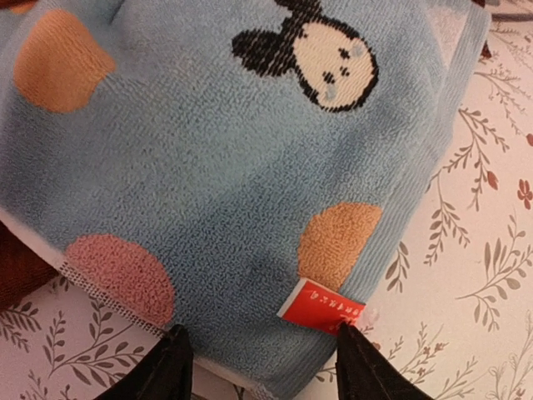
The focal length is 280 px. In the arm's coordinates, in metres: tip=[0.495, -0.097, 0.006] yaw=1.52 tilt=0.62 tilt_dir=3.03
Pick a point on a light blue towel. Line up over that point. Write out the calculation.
Light blue towel: at (204, 153)
Going straight down, the gripper lands at: (265, 339)
Offset right in the image ≈ -0.020 m
Offset up in the image ≈ 0.064 m
Image right, in the arm's axes = (cos(yaw), sin(yaw)) = (cos(1.52), sin(1.52)) = (0.051, 0.999)
Image up, in the arm's axes = (-sin(yaw), cos(yaw)) = (-0.999, 0.051)
Move = offset right · image right + offset up · image up = -0.020 · (0.051, 0.999) + 0.064 · (-0.999, 0.051) = (-0.065, -0.017) m
Target = tip + move = (0.495, -0.097) + (-0.065, -0.017) = (0.430, -0.114) m
Length of the move = √((-0.065)² + (-0.017)²) = 0.067 m
Already lined up (within 0.02 m)? 0.067 ≥ 0.02, so no
